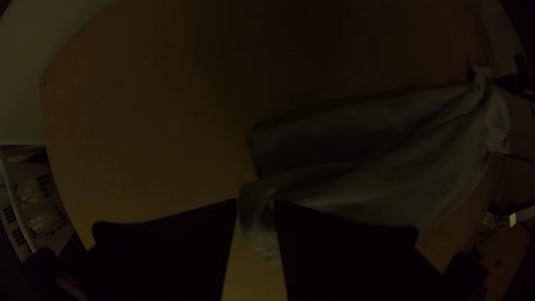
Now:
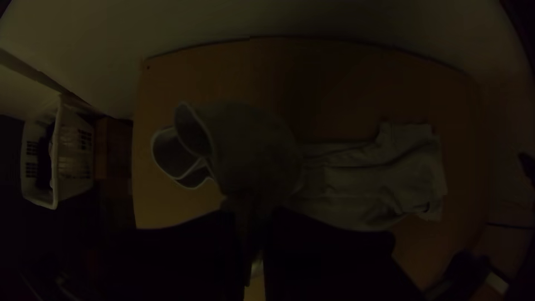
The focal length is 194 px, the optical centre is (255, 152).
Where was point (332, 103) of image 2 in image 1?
[352, 42]
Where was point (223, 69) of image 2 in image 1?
[134, 34]
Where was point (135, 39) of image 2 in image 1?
[18, 59]
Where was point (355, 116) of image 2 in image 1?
[391, 60]
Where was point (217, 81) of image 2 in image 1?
[126, 59]
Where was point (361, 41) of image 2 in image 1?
out of view
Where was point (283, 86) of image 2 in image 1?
[253, 24]
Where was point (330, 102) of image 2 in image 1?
[348, 41]
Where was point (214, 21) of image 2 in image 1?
out of view
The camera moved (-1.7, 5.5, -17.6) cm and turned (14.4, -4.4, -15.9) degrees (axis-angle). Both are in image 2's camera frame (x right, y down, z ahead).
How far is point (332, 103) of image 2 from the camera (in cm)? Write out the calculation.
In image 1: (352, 42)
Lens distortion: too large to triangulate
Depth by eye ≈ 33.5 cm
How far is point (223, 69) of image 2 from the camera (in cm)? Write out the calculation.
In image 1: (134, 34)
Lens distortion: too large to triangulate
Depth by eye ≈ 35.3 cm
